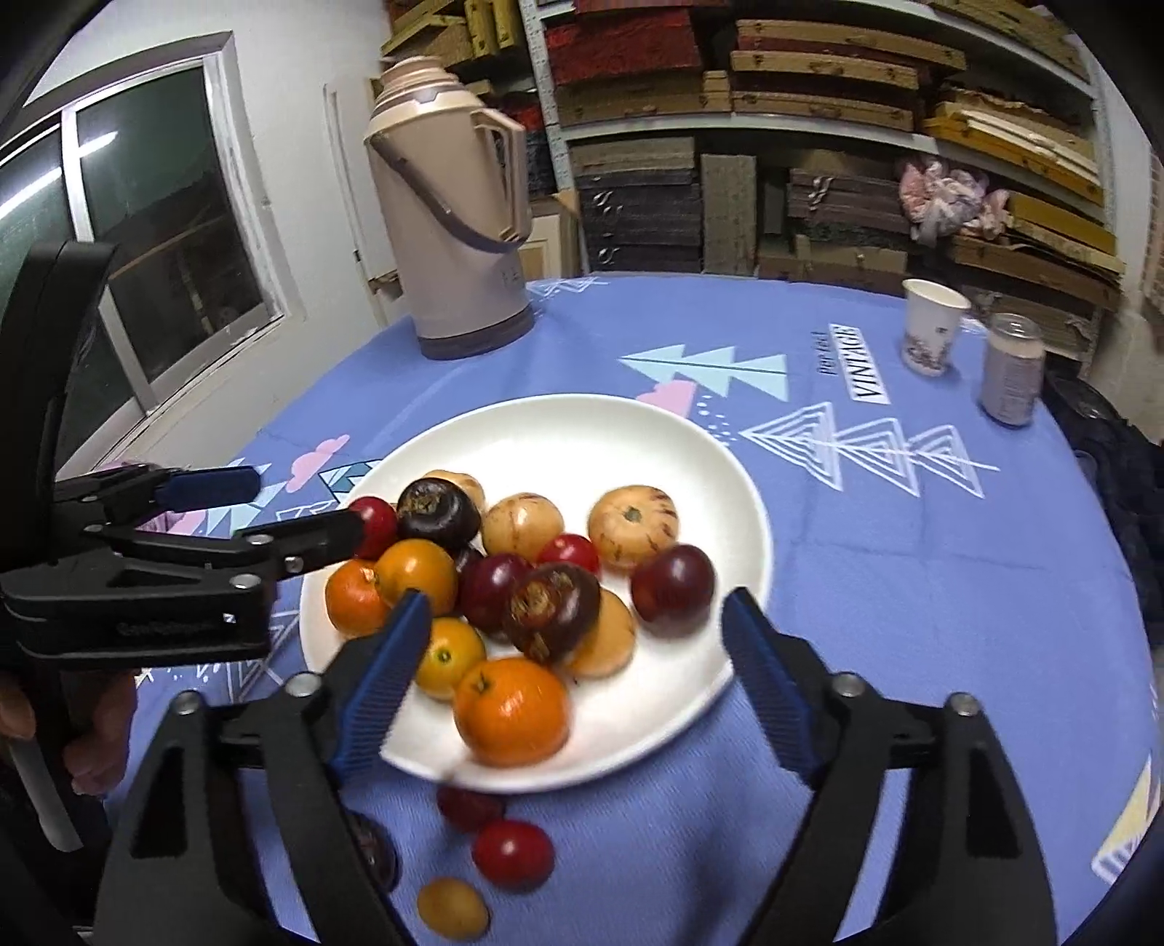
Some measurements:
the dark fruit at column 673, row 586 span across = 4 cm
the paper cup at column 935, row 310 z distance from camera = 29 cm
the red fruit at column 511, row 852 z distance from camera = 12 cm
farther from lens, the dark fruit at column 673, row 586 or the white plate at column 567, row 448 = The white plate
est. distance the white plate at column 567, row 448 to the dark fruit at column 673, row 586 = 15 cm
